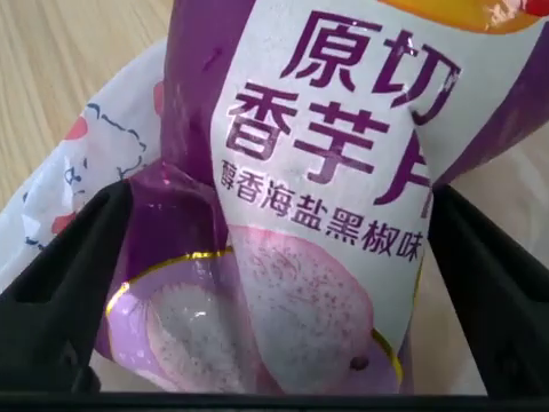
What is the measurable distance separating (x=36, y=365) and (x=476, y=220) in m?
0.103

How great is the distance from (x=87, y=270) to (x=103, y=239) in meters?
0.012

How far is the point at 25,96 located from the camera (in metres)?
0.261

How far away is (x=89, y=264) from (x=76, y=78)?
9.77 inches

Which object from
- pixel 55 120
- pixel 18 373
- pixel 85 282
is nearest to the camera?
pixel 18 373

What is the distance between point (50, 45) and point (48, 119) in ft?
0.274

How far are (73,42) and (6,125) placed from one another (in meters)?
0.095

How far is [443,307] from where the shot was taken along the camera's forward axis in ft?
0.687

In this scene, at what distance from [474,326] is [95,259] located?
0.305 ft

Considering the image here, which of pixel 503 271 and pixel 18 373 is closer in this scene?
pixel 18 373

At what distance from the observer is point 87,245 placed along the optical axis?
0.086m

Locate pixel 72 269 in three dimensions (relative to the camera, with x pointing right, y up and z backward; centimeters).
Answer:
(-4.5, -1.4, -7.9)

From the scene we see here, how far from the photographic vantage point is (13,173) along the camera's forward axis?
0.749ft

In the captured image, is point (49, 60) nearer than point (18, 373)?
No

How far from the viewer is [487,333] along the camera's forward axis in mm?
88

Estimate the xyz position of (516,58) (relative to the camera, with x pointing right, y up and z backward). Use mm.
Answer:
(51, 31, -82)

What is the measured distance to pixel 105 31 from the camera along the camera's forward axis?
12.09 inches

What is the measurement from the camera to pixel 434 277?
213 mm

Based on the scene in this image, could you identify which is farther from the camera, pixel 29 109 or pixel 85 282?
pixel 29 109

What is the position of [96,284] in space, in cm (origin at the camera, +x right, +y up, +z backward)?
(-4.4, -1.9, -8.9)

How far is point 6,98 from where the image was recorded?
258mm

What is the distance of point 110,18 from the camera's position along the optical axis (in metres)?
0.316

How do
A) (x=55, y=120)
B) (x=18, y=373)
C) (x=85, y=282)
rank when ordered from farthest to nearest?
(x=55, y=120) → (x=85, y=282) → (x=18, y=373)
